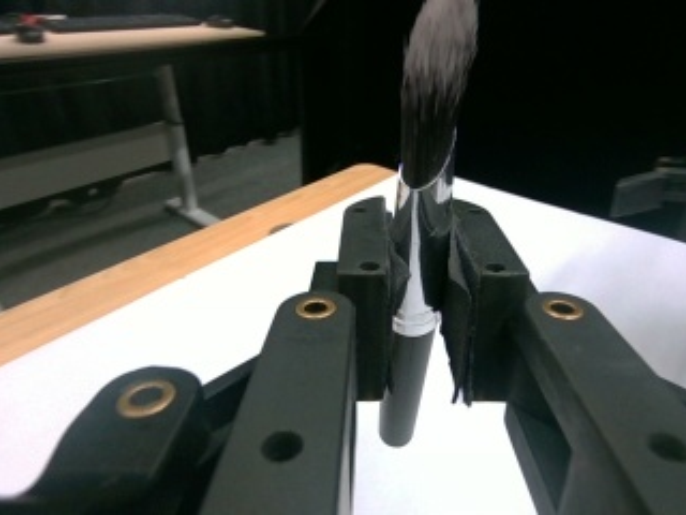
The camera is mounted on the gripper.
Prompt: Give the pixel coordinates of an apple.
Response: I'd need a view that shows the apple, and this one doesn't.

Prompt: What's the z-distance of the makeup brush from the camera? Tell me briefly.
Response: Approximately 0.09 m.

